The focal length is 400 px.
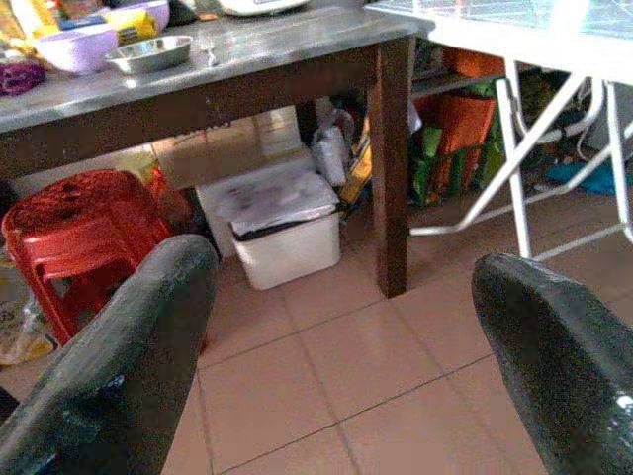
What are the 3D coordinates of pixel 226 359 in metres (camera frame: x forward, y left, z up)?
(1.065, 0.246, -0.324)

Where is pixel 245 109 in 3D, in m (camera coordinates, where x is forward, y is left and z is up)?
(0.678, 0.123, 0.217)

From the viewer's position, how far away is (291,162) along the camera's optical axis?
49.28 inches

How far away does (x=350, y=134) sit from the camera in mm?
1240

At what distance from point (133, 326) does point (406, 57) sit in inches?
30.45

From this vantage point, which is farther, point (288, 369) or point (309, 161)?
point (309, 161)

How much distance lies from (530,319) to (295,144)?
1271 mm

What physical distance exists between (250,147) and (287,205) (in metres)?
0.24

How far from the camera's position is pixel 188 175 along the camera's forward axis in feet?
3.90

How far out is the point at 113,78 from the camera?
667 millimetres

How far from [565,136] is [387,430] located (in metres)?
0.80

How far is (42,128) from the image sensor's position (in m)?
0.59

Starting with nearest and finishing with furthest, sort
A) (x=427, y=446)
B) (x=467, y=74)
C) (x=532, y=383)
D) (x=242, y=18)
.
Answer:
(x=532, y=383) → (x=427, y=446) → (x=242, y=18) → (x=467, y=74)

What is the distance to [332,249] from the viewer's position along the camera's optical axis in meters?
1.24

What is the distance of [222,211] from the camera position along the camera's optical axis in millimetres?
1157

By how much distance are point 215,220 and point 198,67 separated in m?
0.68

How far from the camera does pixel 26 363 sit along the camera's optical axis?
115.8 centimetres

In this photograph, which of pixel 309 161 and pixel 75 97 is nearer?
pixel 75 97

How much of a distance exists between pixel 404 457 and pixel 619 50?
0.78m

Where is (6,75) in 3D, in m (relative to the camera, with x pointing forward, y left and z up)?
(0.674, 0.527, 0.274)

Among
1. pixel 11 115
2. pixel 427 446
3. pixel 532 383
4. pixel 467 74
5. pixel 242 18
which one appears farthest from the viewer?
pixel 467 74

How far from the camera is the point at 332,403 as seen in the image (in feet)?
3.05
